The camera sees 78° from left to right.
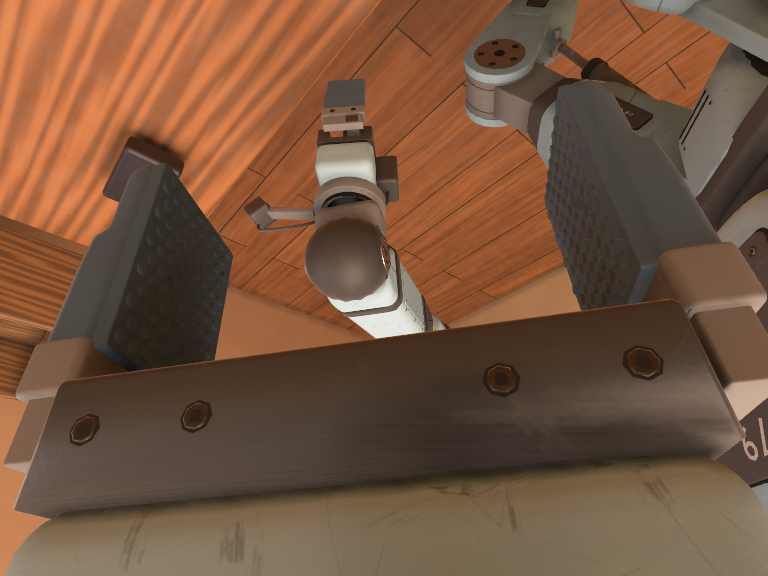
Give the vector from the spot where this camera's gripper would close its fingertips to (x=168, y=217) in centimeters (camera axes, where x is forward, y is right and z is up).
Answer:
(-1.2, -4.8, -1.1)

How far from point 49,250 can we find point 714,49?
1.845 meters

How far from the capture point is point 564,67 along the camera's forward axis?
1.459m

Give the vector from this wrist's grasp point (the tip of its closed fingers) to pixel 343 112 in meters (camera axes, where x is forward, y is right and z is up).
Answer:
(0.320, -0.034, 0.137)

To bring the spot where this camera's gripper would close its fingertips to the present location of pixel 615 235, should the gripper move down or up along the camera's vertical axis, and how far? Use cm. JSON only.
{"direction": "down", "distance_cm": 1.9}

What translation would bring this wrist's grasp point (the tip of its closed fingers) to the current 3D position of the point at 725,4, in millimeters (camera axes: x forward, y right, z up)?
(407, 388, 290)

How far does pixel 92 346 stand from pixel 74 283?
0.72 inches

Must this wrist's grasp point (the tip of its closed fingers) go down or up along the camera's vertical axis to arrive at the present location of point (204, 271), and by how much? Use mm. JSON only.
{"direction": "down", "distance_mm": 24}

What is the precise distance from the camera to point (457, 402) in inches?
2.45

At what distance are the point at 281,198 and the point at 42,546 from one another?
6.382 feet

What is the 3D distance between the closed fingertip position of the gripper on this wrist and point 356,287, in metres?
0.280

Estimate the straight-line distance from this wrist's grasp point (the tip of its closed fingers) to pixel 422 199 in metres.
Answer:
1.849

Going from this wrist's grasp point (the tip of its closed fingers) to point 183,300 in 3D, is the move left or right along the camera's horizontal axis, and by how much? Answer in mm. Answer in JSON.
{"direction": "left", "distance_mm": 45}

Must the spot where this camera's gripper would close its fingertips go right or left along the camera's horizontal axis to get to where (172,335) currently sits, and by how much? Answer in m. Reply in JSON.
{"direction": "left", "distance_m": 0.045}

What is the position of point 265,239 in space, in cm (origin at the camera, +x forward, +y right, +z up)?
(215.0, -53.4, 21.9)

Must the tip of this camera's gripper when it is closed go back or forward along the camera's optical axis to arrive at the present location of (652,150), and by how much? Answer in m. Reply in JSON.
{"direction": "back", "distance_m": 0.038}

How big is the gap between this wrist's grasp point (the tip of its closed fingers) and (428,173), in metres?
1.750

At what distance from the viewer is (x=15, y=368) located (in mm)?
1308

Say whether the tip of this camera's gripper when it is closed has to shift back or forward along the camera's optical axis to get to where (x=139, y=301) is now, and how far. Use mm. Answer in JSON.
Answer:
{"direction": "back", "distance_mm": 28}

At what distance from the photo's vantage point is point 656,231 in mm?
79
